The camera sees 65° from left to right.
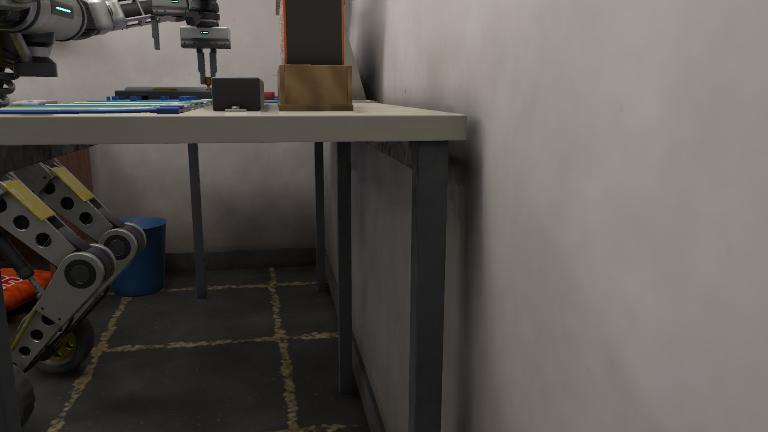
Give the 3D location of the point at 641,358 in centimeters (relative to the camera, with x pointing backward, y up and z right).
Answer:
(-37.6, -8.9, 16.2)

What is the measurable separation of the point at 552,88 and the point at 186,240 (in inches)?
98.48

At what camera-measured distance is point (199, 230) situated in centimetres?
235.3

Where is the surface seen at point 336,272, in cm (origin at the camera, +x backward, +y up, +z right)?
(-234.0, -22.0, -18.5)

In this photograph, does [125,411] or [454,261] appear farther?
[125,411]

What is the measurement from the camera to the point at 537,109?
0.513 meters

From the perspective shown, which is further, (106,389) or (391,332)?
(106,389)

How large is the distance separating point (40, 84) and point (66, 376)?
1.366m

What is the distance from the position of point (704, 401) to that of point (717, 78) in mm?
170

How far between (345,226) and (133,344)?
3.041 feet

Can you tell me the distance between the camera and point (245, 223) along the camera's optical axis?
2.781 meters

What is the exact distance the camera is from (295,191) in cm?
279.2

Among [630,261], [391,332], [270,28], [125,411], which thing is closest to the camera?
[630,261]

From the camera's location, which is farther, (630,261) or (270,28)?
(270,28)

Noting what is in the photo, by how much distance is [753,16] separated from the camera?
28.0cm

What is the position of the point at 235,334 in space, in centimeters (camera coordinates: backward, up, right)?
(-206.2, -40.7, -51.0)

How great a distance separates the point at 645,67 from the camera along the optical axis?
363 millimetres

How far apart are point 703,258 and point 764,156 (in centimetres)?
6.5

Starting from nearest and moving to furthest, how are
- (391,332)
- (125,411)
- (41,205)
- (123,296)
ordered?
(391,332) < (41,205) < (125,411) < (123,296)

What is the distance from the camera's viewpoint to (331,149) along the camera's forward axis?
7.809 feet

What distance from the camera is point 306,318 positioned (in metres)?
2.209

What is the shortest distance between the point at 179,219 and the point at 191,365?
3.457ft

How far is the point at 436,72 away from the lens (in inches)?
32.44
